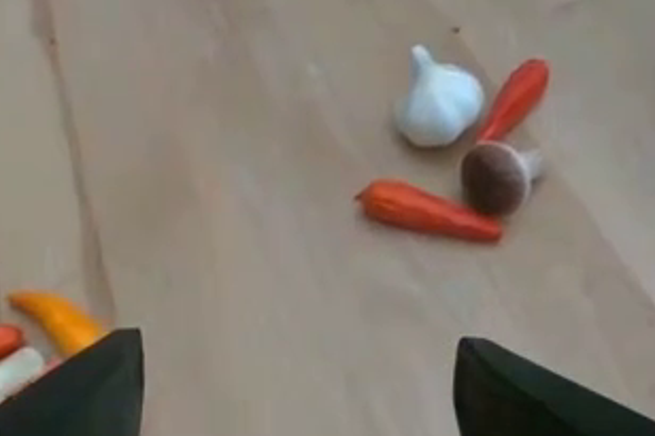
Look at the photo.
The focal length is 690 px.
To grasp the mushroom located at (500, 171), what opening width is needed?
2.7 cm
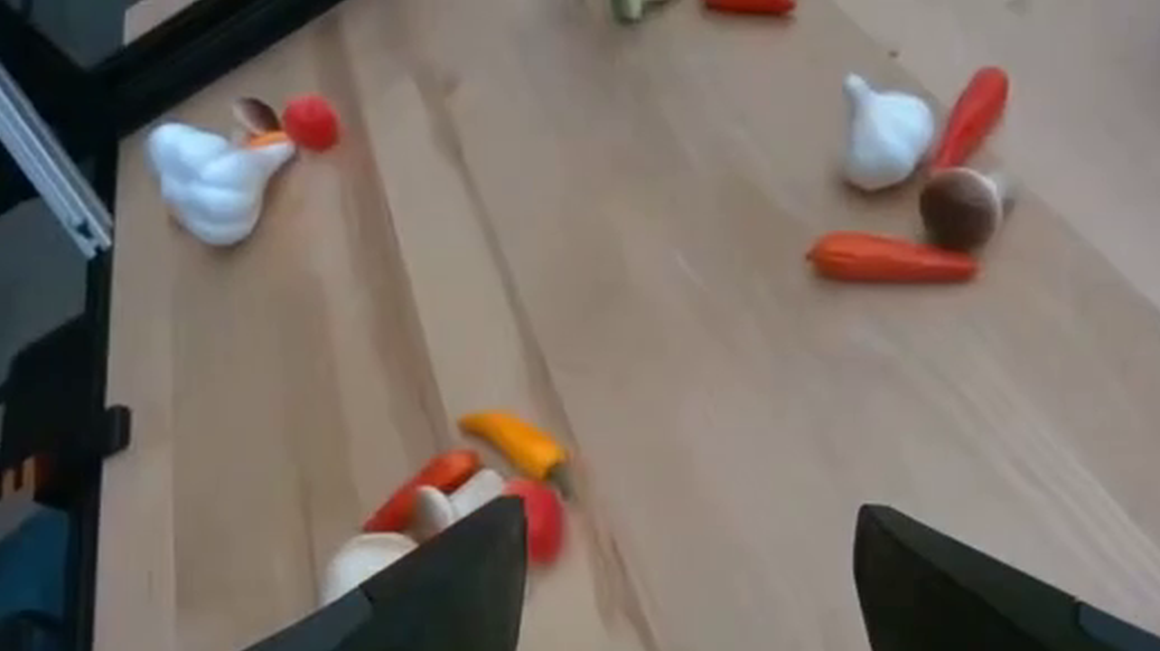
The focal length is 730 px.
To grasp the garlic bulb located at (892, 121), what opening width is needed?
2.9 cm
